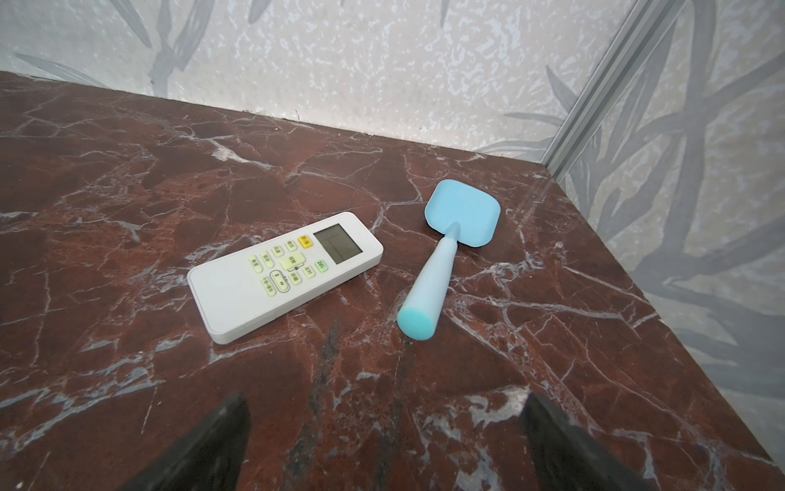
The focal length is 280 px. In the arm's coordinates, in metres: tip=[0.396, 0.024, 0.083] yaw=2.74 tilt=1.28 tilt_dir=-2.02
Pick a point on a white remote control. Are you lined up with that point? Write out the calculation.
White remote control: pixel (263, 280)
Where the gripper would land, going straight down: (356, 459)
Gap right in the image ≈ -0.070 m
Gap up in the image ≈ 0.088 m
Image right, in the arm's axes = (cos(yaw), sin(yaw)) = (cos(2.74), sin(2.74)) = (-0.920, 0.391)
Image up, in the arm's axes = (-sin(yaw), cos(yaw)) = (-0.391, -0.920)
Move = gap right * image right + gap up * image up = -0.070 * (-0.920, 0.391) + 0.088 * (-0.391, -0.920) = (0.030, -0.108) m
Target = tip + move = (0.396, 0.024) + (0.030, -0.108) = (0.426, -0.084) m
Distance to move = sqrt(0.030^2 + (-0.108)^2) = 0.112 m
Lined up (within 0.02 m)? 0.112 >= 0.02, so no
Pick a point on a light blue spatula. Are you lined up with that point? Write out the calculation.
Light blue spatula: pixel (462, 210)
Where the gripper would land, going straight down: (356, 459)
Gap right in the image ≈ 0.097 m
Gap up in the image ≈ 0.197 m
Image right, in the arm's axes = (cos(yaw), sin(yaw)) = (cos(2.74), sin(2.74)) = (-0.920, 0.391)
Image up, in the arm's axes = (-sin(yaw), cos(yaw)) = (-0.391, -0.920)
Move = gap right * image right + gap up * image up = 0.097 * (-0.920, 0.391) + 0.197 * (-0.391, -0.920) = (-0.166, -0.143) m
Target = tip + move = (0.396, 0.024) + (-0.166, -0.143) = (0.230, -0.119) m
Distance to move = sqrt((-0.166)^2 + (-0.143)^2) = 0.219 m
Lined up (within 0.02 m)? 0.219 >= 0.02, so no
